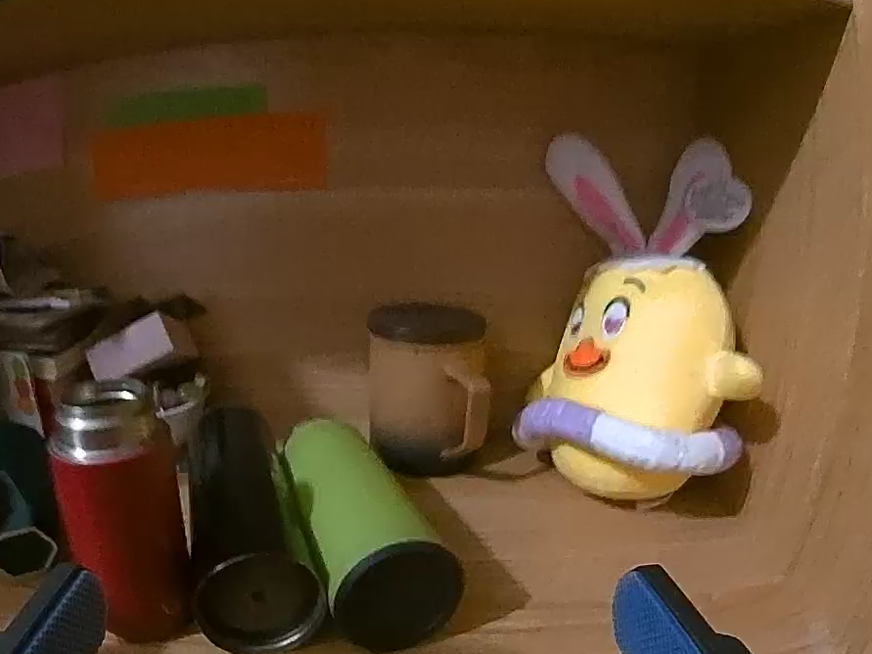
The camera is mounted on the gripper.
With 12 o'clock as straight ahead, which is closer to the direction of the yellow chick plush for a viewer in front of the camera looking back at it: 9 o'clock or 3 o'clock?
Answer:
9 o'clock
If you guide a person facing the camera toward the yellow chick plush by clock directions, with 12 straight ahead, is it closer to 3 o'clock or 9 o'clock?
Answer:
9 o'clock
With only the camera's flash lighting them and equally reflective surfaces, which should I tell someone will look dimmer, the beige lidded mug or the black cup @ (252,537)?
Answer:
the beige lidded mug
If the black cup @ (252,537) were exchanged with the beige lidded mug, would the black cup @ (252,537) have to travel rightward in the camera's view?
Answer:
yes
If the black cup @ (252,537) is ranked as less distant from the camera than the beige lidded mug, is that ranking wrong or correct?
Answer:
correct
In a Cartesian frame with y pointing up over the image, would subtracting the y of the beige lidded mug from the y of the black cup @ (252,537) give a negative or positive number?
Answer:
negative
